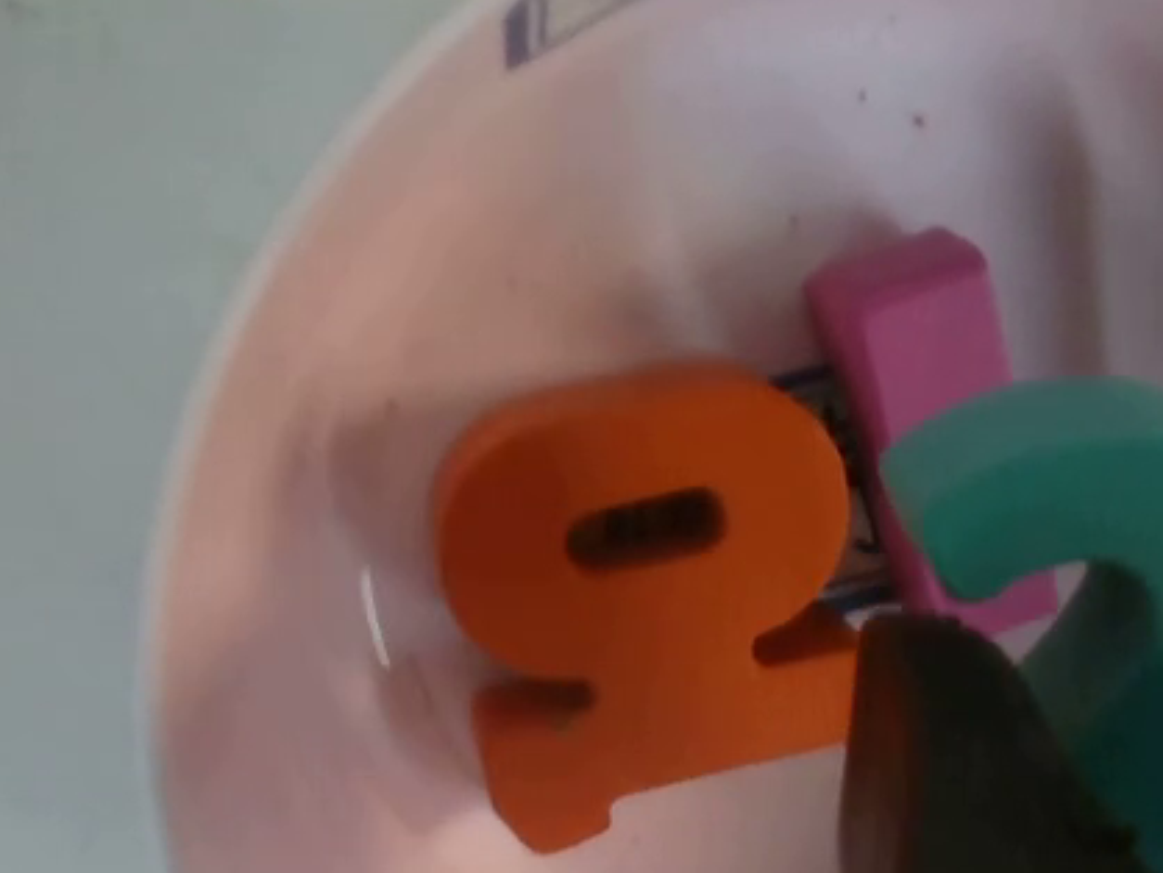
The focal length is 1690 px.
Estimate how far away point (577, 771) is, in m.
0.155
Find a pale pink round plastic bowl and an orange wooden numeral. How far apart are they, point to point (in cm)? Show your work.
Pale pink round plastic bowl: at (468, 207), depth ~ 15.4 cm
Orange wooden numeral: at (635, 582), depth ~ 15.2 cm
Offset across the image ~ 3.7 cm
Depth offset = 15.4 - 15.2 = 0.2 cm
Straight-line distance = sqrt(offset across the image**2 + depth offset**2) = sqrt(3.7**2 + 0.2**2) = 3.7 cm
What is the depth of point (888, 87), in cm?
15.5
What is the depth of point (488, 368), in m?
0.159
